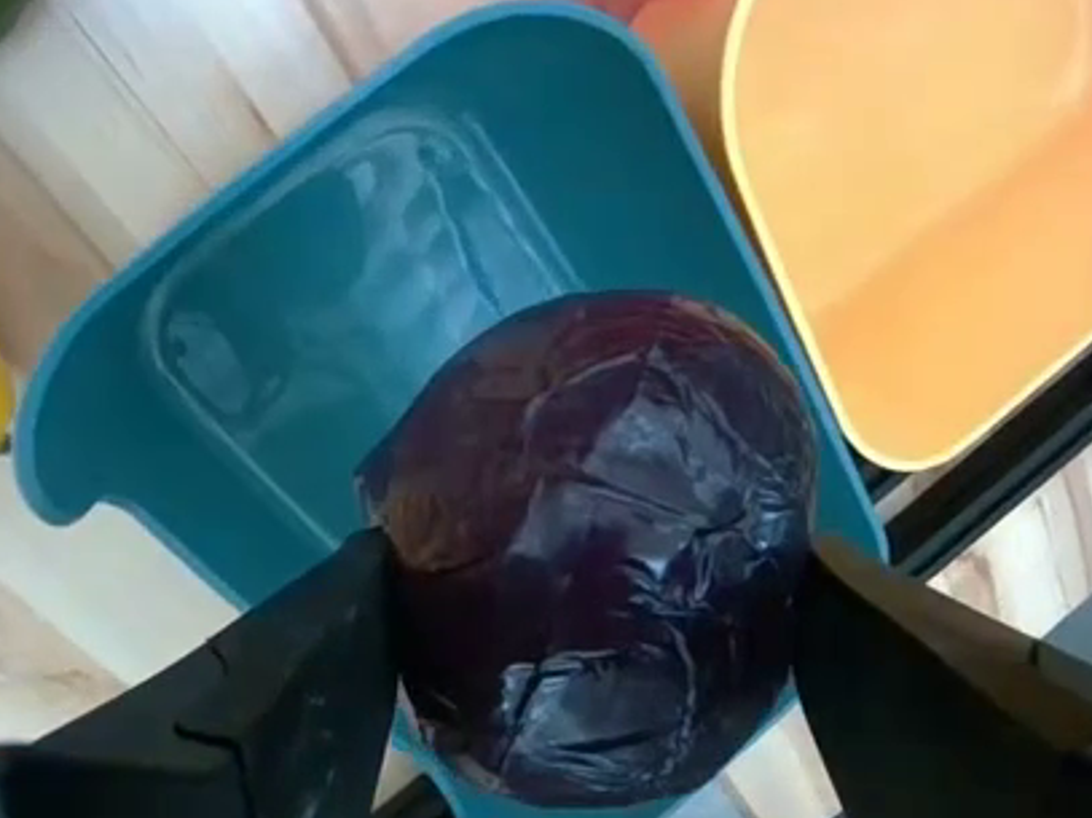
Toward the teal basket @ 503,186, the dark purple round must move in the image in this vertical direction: up.
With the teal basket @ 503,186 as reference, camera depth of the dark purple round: closer.
